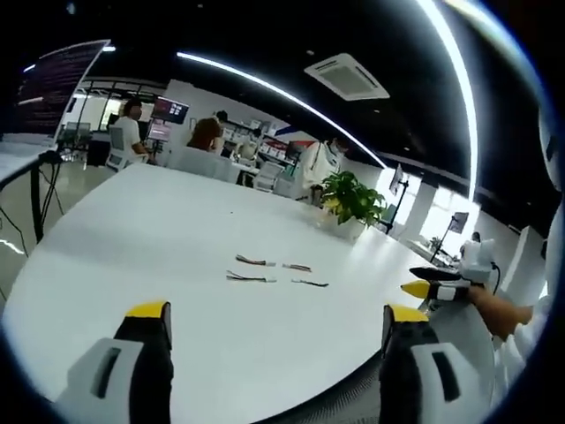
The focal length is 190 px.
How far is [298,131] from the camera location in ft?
19.41

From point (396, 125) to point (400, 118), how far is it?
13.80 inches

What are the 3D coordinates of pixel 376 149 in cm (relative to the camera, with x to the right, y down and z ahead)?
(297.2, -215.4, 487.3)

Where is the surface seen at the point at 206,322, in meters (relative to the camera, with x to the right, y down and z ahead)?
(-0.097, 0.136, 0.206)

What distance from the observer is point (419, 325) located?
7.1 centimetres

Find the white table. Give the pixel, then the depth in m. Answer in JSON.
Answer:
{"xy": [132, 238], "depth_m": 0.287}

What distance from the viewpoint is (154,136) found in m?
2.37

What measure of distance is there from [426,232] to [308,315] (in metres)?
5.60

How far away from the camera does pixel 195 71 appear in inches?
129.63

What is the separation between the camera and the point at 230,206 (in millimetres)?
728

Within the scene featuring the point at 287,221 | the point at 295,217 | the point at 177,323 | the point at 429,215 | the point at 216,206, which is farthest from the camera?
the point at 429,215

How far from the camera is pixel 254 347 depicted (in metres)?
0.20

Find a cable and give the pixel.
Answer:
(309, 283)

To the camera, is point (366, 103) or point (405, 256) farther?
point (366, 103)

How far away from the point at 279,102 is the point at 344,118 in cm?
194.3

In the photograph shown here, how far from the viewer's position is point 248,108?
4990 millimetres

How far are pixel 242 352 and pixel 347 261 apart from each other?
516mm

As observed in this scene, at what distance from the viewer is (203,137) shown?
2.25 m

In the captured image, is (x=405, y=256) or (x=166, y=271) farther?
(x=405, y=256)
